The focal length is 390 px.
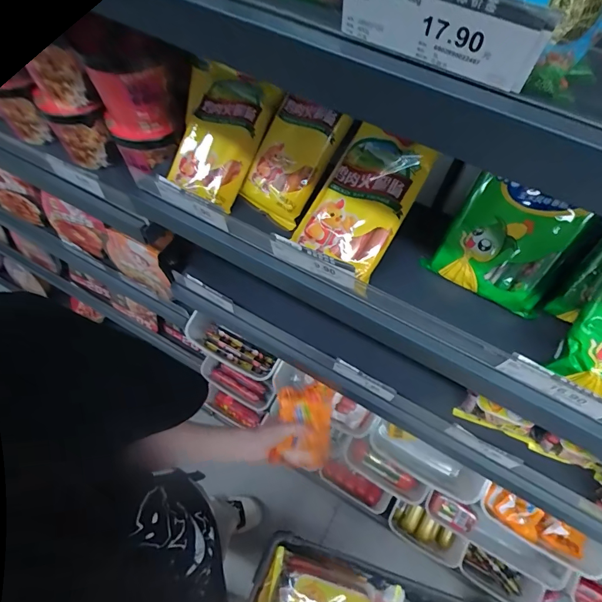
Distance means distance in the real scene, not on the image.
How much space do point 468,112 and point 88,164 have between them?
57.1 cm

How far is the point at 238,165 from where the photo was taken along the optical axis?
455 millimetres

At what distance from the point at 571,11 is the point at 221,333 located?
2.350 ft

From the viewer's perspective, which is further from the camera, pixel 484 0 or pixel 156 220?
pixel 156 220

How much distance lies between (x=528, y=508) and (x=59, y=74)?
0.96 m

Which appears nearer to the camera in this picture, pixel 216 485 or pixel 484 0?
pixel 484 0

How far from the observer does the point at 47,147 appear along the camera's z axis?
0.60 m

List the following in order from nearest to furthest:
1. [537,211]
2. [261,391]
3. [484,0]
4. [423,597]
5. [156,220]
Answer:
[484,0] → [537,211] → [156,220] → [423,597] → [261,391]

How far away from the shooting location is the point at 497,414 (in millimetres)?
568

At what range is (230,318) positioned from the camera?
66.7 cm

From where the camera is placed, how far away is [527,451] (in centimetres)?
57.5

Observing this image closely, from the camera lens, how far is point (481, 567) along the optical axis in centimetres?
105.8

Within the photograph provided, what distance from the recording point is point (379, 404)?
0.61m

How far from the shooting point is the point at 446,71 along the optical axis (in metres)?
0.21

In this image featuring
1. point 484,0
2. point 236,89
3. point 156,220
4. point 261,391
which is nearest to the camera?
point 484,0

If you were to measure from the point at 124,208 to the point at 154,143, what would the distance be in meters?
0.11

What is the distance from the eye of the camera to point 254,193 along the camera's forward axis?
0.48 meters

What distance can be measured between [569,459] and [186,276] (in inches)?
25.26

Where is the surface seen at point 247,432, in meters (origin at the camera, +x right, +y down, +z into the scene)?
(-0.080, 0.199, 0.587)

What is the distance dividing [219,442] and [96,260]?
526 millimetres

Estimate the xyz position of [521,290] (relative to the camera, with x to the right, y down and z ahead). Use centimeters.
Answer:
(23.2, -1.1, 41.1)

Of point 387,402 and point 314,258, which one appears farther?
point 387,402

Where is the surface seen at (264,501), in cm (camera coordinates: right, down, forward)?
(-11.7, 63.8, 123.5)
